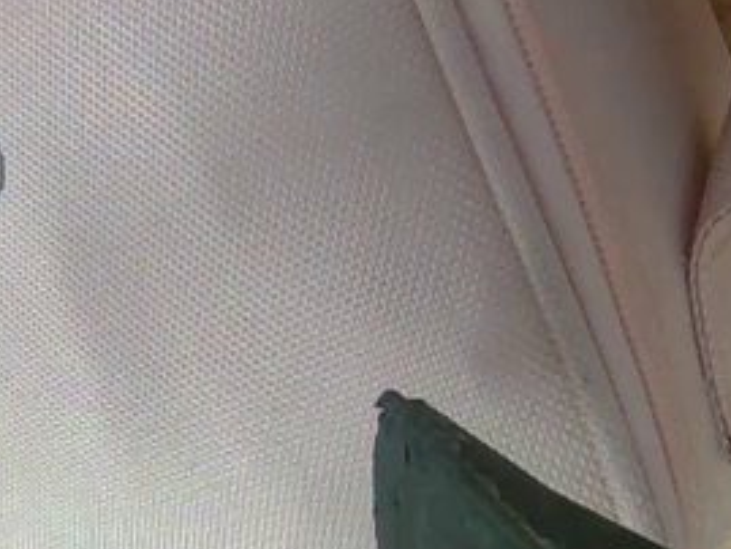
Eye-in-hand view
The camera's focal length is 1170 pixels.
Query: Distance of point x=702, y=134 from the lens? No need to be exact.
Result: Maybe 8 in.
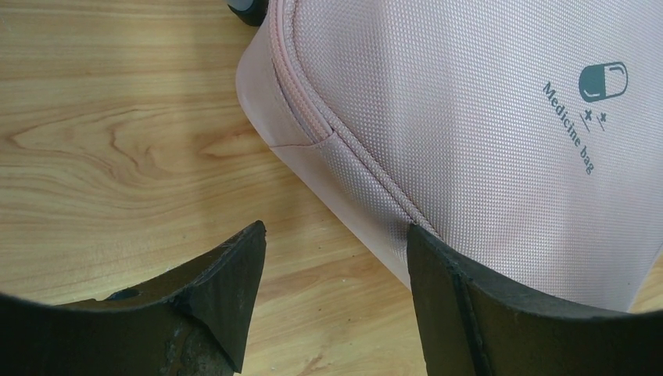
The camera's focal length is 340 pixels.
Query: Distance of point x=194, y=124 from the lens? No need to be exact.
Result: Maybe 7 in.
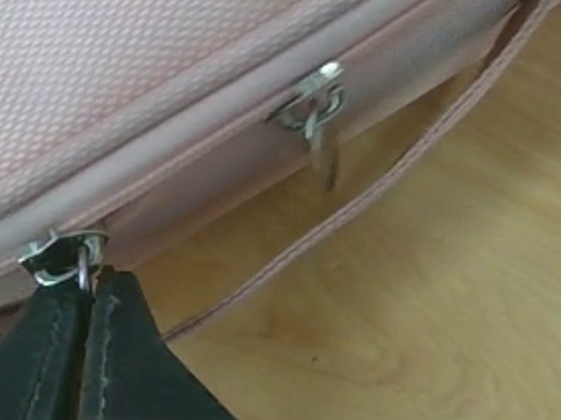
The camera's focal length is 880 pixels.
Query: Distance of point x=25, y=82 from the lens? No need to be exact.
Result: Maybe 5 in.
